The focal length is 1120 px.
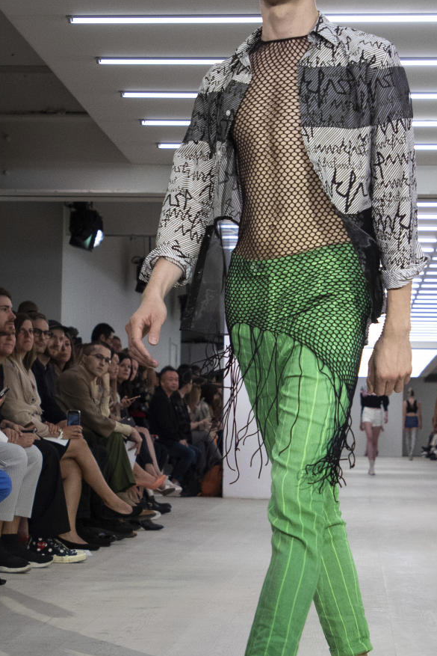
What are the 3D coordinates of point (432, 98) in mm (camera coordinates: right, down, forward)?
(1519, -1625, 7887)

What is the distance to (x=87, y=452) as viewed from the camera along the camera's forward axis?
5254mm

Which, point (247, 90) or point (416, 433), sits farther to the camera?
point (416, 433)

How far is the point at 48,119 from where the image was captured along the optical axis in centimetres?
985

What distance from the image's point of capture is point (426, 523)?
23.0 ft

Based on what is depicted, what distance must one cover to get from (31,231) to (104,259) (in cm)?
235

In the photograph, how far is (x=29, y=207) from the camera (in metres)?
12.3

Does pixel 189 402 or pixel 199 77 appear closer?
pixel 199 77

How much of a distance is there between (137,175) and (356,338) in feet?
27.5

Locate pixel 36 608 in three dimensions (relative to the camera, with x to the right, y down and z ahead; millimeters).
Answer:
(-561, 863, 3497)

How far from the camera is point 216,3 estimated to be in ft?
20.4

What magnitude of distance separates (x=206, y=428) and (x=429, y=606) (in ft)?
24.1

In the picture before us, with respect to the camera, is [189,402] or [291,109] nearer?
[291,109]

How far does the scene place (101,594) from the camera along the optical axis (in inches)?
151

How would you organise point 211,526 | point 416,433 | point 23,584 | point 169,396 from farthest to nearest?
point 416,433
point 169,396
point 211,526
point 23,584

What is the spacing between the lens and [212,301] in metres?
2.01

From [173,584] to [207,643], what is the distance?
4.01 feet

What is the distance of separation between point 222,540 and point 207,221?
13.4 feet

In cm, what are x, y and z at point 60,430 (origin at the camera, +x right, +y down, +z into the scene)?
(-73, 47, 520)

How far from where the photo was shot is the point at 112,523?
5.94 metres

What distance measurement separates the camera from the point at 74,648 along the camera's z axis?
2840 millimetres

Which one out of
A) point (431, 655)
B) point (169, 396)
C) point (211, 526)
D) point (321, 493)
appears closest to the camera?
point (321, 493)

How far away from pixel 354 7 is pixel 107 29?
4.83ft
